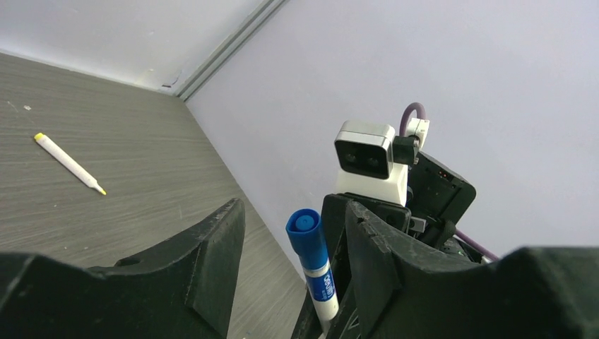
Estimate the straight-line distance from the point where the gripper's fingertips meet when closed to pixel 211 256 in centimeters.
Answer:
6.3

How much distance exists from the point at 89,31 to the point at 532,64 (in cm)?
82.1

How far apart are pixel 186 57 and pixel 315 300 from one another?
71.5 centimetres

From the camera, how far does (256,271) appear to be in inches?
23.50

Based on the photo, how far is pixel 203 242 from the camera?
90 millimetres

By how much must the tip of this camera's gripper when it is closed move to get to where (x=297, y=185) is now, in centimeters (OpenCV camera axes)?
(-0.3, 1.6, 59.6)

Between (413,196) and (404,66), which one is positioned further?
(404,66)

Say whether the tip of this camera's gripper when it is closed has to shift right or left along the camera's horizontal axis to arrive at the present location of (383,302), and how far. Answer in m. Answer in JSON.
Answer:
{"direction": "right", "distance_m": 0.026}

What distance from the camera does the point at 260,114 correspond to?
768 millimetres

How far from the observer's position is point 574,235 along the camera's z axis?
22.58 inches

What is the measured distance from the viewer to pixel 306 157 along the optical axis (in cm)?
73.5

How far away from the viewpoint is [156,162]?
1.851ft

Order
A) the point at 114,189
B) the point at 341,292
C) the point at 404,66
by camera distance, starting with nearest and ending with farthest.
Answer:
1. the point at 341,292
2. the point at 114,189
3. the point at 404,66

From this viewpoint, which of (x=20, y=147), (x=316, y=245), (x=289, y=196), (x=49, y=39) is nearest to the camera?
(x=316, y=245)

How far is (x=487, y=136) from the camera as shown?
61.1 centimetres

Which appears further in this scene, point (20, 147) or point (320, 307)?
point (20, 147)

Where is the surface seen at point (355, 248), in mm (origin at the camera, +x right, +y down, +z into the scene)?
(22, 30, 120)

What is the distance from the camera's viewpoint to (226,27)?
2.407 ft

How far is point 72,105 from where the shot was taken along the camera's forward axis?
19.11 inches

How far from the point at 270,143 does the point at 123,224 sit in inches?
16.00

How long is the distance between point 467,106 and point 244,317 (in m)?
0.585

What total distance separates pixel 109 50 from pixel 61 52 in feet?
0.253

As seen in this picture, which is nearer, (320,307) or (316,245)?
(316,245)

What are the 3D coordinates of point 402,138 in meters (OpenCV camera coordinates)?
(0.076, -0.024, 0.224)

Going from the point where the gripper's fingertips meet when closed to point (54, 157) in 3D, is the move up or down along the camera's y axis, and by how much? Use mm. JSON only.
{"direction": "up", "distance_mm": 36}

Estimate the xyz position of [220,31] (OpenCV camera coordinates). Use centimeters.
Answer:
(-19.1, -33.7, 73.0)

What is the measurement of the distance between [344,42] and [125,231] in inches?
22.87
